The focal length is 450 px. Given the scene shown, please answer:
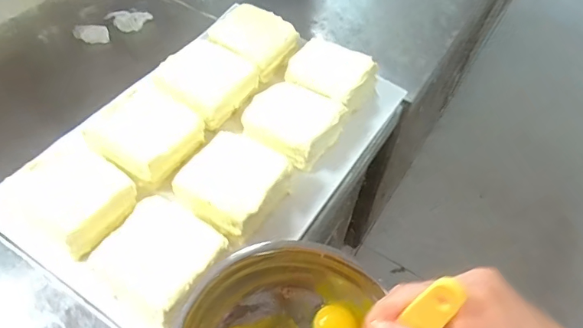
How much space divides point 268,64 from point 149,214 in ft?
1.067

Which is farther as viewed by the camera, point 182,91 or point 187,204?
point 182,91

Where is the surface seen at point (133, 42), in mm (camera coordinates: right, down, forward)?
(-300, -230, 861)

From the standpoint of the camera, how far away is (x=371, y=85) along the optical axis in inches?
30.07

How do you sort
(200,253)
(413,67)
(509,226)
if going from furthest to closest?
(509,226) → (413,67) → (200,253)

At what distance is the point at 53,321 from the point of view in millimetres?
564

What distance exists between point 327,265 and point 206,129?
0.366 metres

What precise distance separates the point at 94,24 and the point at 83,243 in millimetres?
489

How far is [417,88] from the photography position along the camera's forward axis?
834 millimetres

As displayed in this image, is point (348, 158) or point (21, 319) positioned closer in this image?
point (21, 319)

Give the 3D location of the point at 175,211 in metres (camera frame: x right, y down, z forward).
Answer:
(-0.146, 0.059, 0.572)

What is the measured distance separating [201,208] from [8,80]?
0.494 m

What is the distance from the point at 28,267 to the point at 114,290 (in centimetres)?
14.4

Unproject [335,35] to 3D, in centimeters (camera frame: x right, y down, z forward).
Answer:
(8.7, -25.5, 90.1)

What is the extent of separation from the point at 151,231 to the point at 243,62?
317 mm

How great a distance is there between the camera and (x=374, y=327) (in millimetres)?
251

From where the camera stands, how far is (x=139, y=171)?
0.630m

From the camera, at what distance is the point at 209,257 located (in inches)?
20.80

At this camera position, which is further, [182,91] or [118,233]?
[182,91]

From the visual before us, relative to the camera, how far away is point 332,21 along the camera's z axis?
920 millimetres

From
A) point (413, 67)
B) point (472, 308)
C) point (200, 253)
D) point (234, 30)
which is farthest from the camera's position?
point (413, 67)

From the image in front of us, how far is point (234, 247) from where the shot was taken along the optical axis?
594 millimetres

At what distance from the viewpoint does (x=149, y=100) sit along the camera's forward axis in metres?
0.670
